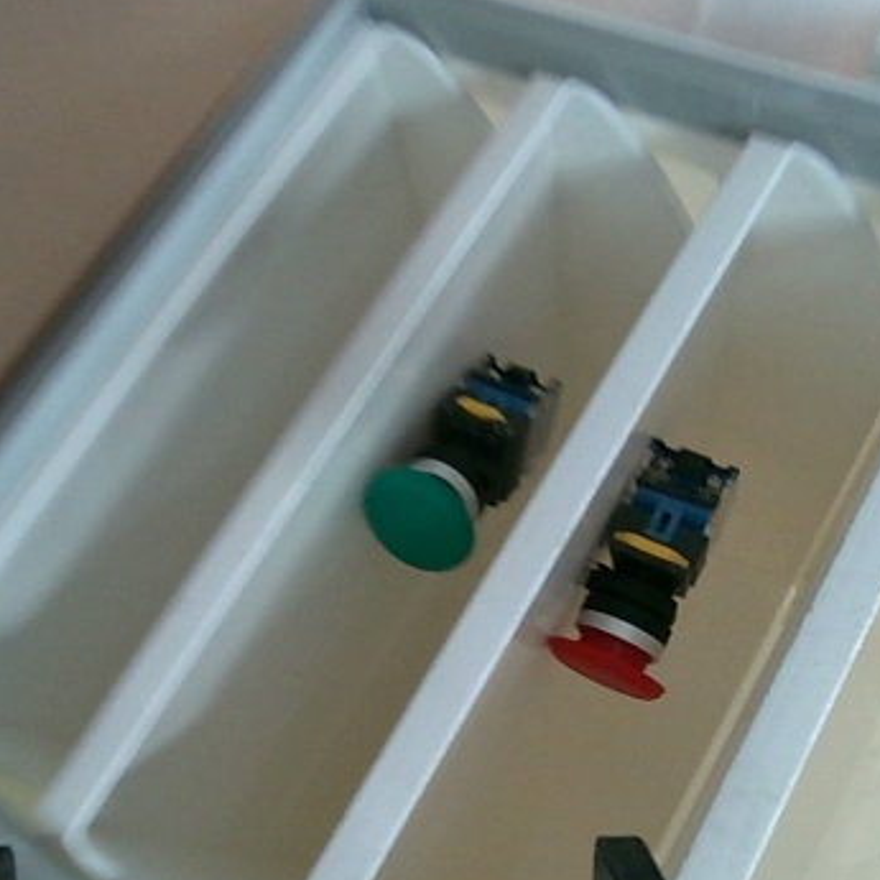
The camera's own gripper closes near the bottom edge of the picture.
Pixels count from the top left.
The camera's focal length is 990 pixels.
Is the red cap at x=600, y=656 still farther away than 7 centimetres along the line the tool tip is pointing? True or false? true
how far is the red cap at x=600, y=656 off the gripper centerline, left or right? In the left-right direction, the red cap at x=600, y=656 is displaced from the claw by 80 millimetres right.
